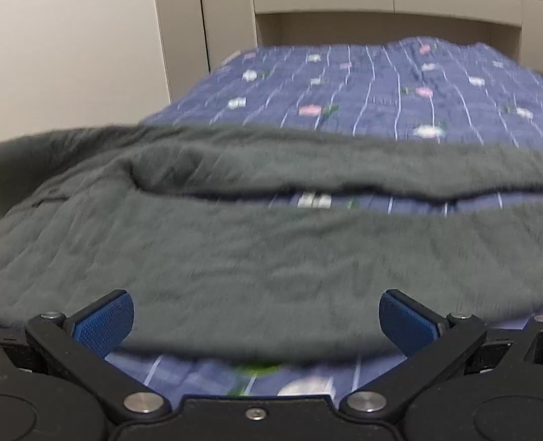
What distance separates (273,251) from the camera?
0.32 meters

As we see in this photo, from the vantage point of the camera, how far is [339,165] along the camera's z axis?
0.43 m

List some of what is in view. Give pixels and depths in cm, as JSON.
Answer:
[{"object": "bed", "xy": [430, 95], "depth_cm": 71.5}]

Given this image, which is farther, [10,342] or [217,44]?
[217,44]

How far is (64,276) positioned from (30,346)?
25.5 cm

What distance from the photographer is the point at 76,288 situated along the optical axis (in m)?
0.28

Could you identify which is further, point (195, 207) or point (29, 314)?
point (195, 207)

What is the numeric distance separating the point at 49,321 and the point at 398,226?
0.31m

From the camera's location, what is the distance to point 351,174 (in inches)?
15.98

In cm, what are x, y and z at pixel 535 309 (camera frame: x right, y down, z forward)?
(18.9, 6.6, 21.8)

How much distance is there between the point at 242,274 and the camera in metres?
0.30

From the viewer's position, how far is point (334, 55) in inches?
42.74

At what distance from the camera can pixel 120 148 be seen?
20.23 inches

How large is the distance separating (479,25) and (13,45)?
79.40 inches

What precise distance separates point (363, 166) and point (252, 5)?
155.3 centimetres

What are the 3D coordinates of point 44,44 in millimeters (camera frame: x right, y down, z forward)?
(-821, -630, 1085)

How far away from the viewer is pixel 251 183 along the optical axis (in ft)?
1.32

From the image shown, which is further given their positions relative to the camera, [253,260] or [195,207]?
[195,207]
